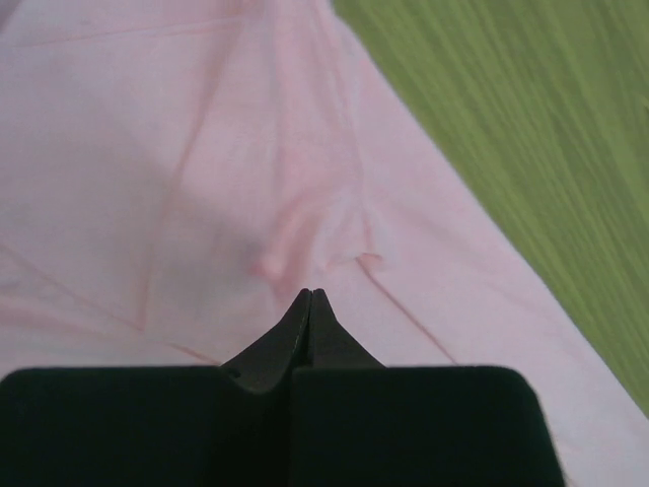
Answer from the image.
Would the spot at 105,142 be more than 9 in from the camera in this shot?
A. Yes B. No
B
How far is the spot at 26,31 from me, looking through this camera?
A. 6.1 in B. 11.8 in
A
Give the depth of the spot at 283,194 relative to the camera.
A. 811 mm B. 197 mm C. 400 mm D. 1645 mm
B
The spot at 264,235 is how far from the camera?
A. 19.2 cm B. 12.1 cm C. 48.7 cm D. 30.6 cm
A
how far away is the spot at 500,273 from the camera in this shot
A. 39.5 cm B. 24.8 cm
B
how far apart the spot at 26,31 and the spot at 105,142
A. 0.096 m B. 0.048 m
B
